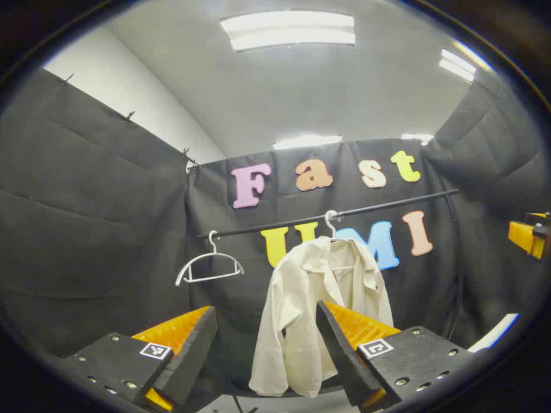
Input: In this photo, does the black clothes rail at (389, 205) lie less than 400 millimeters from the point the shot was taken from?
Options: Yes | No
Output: No
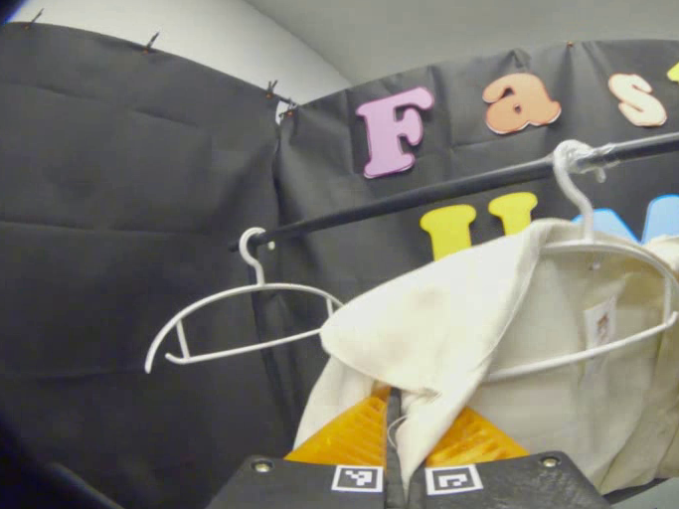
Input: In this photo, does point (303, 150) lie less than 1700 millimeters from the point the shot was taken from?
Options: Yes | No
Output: Yes
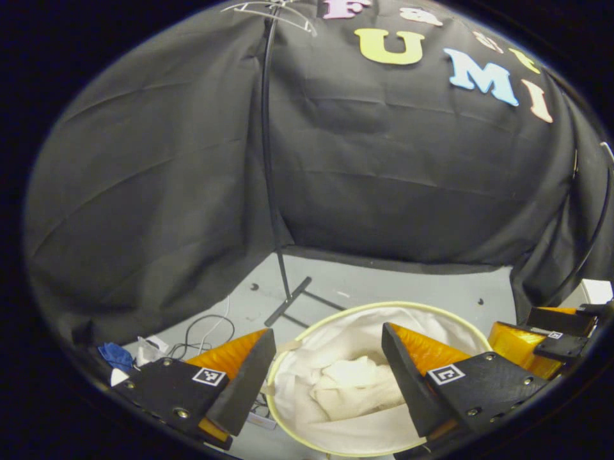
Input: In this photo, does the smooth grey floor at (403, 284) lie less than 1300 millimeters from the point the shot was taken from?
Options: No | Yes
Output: Yes
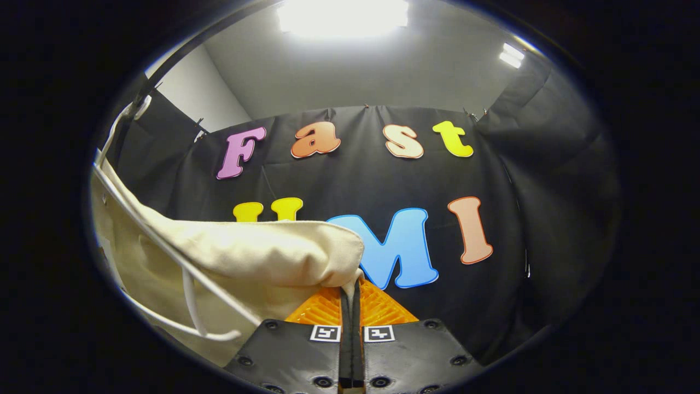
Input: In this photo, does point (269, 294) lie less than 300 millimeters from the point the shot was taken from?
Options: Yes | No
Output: Yes
